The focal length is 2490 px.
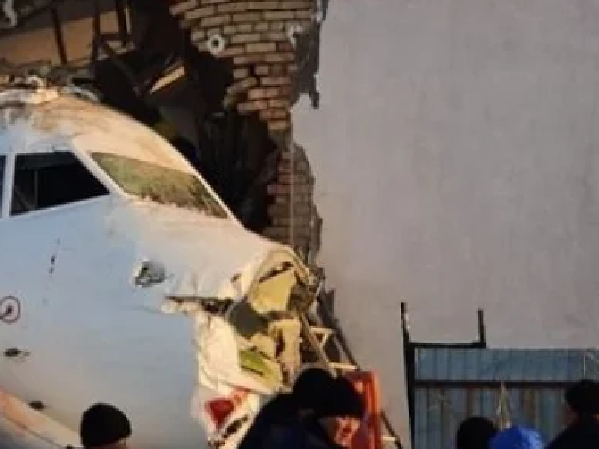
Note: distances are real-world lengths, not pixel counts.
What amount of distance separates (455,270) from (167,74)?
13.6ft

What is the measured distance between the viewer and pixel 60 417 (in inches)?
628

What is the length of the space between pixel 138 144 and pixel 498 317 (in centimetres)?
394

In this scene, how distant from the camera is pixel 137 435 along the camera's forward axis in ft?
51.6

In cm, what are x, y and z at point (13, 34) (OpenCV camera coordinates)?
(-280, -186, 2435)

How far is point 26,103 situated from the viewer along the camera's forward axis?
17545 mm

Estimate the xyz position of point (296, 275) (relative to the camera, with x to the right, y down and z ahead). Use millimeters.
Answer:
(-21, 340, 16788)

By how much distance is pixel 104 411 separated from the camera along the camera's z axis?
9.76 meters

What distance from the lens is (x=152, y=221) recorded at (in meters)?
16.3

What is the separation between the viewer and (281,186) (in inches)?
809

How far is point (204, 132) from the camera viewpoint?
22227mm

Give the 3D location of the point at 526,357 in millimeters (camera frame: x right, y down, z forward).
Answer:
(1352, 798, 15010)

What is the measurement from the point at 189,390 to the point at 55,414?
103cm

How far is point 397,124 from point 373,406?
225 inches

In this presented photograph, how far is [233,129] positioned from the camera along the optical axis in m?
21.6

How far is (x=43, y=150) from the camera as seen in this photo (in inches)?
667
